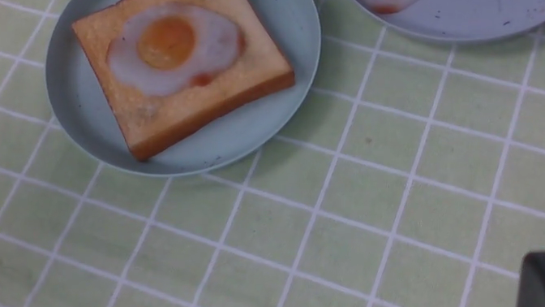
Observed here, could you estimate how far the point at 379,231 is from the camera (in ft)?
1.427

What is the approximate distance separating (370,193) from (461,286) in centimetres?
7.5

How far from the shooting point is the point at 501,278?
0.414 m

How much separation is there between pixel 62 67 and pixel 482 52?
0.920 ft

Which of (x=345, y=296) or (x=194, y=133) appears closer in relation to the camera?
(x=345, y=296)

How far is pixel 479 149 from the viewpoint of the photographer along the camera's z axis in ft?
1.464

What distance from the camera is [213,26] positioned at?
1.581 ft

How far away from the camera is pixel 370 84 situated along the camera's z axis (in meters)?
0.476

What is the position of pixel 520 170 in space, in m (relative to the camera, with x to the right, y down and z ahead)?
(0.147, 0.010, 0.437)

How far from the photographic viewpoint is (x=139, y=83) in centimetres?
47.5

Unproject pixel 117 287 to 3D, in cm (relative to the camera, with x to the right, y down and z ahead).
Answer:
(-9.3, 8.0, 44.4)

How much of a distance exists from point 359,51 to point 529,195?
0.142 meters

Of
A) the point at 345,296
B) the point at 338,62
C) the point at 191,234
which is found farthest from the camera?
the point at 338,62

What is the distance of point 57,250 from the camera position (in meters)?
0.459

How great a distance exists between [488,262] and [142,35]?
26.1 centimetres

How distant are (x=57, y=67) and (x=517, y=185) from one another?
307 mm

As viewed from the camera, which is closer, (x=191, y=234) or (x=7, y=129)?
(x=191, y=234)

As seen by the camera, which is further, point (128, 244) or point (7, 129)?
point (7, 129)

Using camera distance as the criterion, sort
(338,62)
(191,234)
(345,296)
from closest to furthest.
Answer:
1. (345,296)
2. (191,234)
3. (338,62)

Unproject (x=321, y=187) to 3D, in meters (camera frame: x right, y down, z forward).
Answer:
(0.030, 0.021, 0.451)

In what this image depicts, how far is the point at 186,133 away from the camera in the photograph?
1.551 feet

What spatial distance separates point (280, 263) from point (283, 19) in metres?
0.171

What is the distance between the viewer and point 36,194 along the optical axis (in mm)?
477
